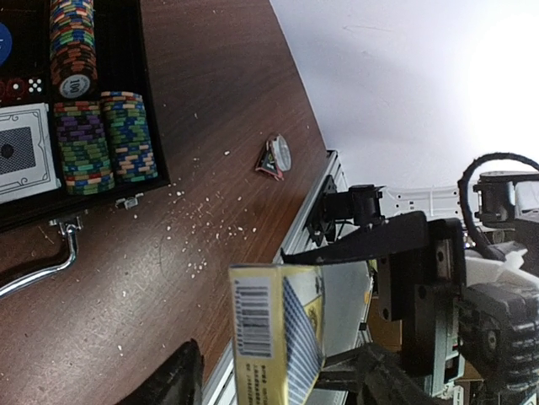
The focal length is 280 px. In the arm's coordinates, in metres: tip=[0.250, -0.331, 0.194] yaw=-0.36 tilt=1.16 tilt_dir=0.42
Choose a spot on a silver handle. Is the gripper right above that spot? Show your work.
Silver handle: pixel (70, 225)
Spot straight below the gripper: (279, 358)
Error right in the image ≈ -0.029 m
Error up in the image ≈ 0.058 m
Image right, in the arm's axes = (cos(yaw), sin(yaw)) = (cos(-0.36), sin(-0.36)) = (0.936, -0.352)
Image up, in the arm's axes = (-sin(yaw), cos(yaw)) = (0.352, 0.936)
Move = error right * image right + error up * image up = -0.029 * (0.936, -0.352) + 0.058 * (0.352, 0.936) = (-0.007, 0.064) m
Target = tip + move = (0.250, -0.331) + (-0.007, 0.064) = (0.243, -0.267) m
Distance to move = sqrt((-0.007)^2 + 0.064^2) = 0.064 m
Lined up (within 0.02 m)? 0.064 >= 0.02, so no
